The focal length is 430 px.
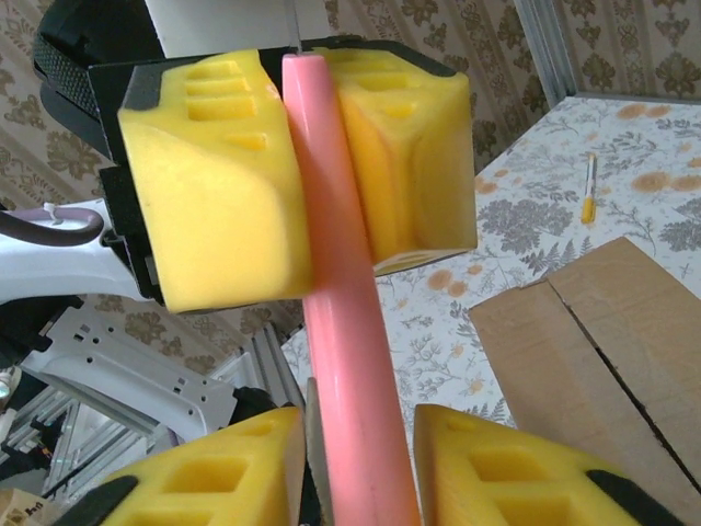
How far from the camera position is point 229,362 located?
0.819 metres

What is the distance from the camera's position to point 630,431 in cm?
23.8

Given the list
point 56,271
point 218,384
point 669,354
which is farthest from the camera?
point 218,384

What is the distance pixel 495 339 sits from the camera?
1.071 feet

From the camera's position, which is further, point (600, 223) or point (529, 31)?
point (529, 31)

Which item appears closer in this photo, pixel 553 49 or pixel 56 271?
pixel 56 271

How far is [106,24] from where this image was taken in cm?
16.6

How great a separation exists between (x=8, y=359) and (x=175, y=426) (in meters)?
0.159

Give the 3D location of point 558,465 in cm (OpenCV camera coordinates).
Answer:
(3.1, 3.1, 6.5)

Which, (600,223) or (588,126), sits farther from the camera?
(588,126)

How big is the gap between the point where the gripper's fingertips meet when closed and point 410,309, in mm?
558

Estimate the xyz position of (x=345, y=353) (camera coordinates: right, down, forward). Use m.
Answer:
(-0.001, 0.013, 0.062)

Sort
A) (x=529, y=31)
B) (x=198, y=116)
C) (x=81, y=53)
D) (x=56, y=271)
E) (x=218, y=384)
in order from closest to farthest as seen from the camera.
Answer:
(x=198, y=116) < (x=81, y=53) < (x=56, y=271) < (x=218, y=384) < (x=529, y=31)

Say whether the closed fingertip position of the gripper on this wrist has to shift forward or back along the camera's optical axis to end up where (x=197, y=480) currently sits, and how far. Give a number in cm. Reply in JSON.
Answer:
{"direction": "back", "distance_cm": 2.3}

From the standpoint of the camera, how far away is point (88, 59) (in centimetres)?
16.7

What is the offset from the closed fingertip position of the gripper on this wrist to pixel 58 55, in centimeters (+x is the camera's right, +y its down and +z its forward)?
(-11.6, -11.6, 7.2)

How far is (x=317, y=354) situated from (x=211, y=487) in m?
0.033

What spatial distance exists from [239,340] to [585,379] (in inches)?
26.38

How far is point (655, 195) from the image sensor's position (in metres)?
0.538

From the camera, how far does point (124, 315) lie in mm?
720

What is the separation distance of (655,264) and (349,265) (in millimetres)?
318

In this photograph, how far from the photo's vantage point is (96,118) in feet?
0.624

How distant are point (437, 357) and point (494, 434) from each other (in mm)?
497

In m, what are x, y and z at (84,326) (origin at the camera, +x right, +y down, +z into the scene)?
(-0.253, 0.059, 0.398)

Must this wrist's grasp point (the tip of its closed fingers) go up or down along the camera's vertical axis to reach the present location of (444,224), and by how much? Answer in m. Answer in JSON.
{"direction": "up", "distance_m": 0.041}

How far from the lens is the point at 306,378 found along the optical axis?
2.194 feet

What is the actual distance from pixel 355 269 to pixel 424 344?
0.541m
